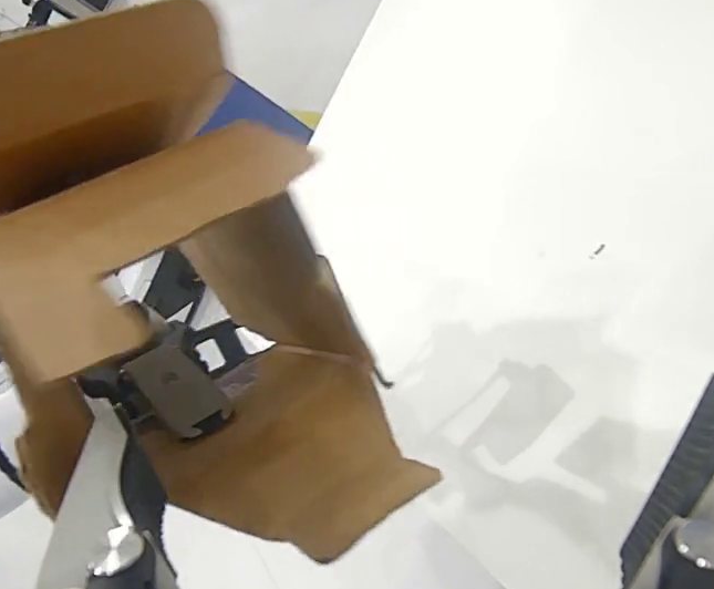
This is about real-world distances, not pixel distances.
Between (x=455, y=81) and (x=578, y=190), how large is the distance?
0.217 metres

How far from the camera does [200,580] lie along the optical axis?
64.67 inches

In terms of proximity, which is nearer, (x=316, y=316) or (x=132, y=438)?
(x=132, y=438)

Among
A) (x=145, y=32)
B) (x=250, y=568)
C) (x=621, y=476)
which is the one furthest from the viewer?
(x=250, y=568)

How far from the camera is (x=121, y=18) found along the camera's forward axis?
0.132 m

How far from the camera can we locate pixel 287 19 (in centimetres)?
328.5

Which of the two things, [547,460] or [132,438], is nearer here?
[132,438]

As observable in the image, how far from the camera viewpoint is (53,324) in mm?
114

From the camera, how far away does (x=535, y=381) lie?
330mm

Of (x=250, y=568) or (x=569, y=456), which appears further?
(x=250, y=568)

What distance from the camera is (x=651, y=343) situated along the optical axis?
0.287m

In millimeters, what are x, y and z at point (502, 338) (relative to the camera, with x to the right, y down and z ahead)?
(104, 30, 363)

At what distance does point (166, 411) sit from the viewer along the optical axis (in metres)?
0.173

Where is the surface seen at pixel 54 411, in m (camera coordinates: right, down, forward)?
(-0.071, 0.028, 0.127)

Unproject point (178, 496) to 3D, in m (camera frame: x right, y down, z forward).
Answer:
(-0.052, 0.060, 0.154)

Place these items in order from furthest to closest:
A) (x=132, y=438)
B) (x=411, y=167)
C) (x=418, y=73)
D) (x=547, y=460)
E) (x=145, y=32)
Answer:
(x=418, y=73)
(x=411, y=167)
(x=547, y=460)
(x=145, y=32)
(x=132, y=438)

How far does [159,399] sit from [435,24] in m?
0.558

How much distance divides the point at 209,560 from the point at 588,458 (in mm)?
1686

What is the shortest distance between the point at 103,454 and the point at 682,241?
0.312 m

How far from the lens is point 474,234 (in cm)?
42.7

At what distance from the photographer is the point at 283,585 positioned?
1.343 metres

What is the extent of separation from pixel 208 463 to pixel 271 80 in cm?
317.2

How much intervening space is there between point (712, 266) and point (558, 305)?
0.289 feet
